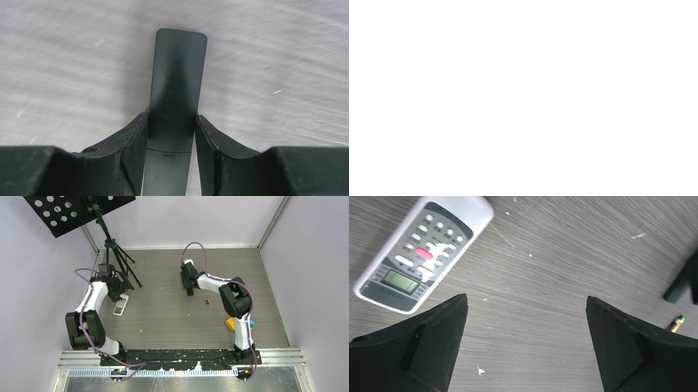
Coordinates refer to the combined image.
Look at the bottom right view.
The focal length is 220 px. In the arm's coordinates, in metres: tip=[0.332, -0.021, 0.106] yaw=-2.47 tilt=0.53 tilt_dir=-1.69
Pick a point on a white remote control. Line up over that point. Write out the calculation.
White remote control: at (425, 242)
Where the gripper would land: (492, 251)
Gap right in the picture ≈ -0.059 m
Gap up in the picture ≈ 0.024 m
Picture right, in the arm's axes = (cos(yaw), sin(yaw)) = (cos(-2.47), sin(-2.47)) = (-0.783, -0.622)
Picture up, in the arm's axes = (-sin(yaw), cos(yaw)) = (0.622, -0.783)
Move = gap right · picture right + gap up · picture up = -0.059 · (-0.783, -0.622) + 0.024 · (0.622, -0.783) = (0.061, 0.018) m
Target = tip + move = (0.332, -0.021) + (0.061, 0.018) = (0.393, -0.003) m
Distance to move = √(0.061² + 0.018²) = 0.064 m
Lined up to begin with (within 0.02 m)? 0.064 ≥ 0.02, so no
